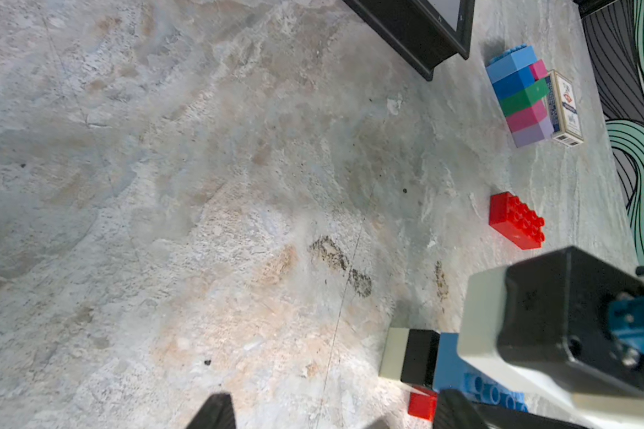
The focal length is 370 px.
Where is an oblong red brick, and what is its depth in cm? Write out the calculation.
Pixel: (517, 221)
Opposite edges: (489, 200), (543, 242)
Apparent size = √((543 - 489)² + (242 - 200)²) = 68 px
Physical size ≈ 6.9 cm
Distance from the camera = focal length × physical size / apparent size = 370 × 6.9 / 68 = 37.5 cm
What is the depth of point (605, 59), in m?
0.721
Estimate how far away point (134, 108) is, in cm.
19.0
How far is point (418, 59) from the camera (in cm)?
34.3
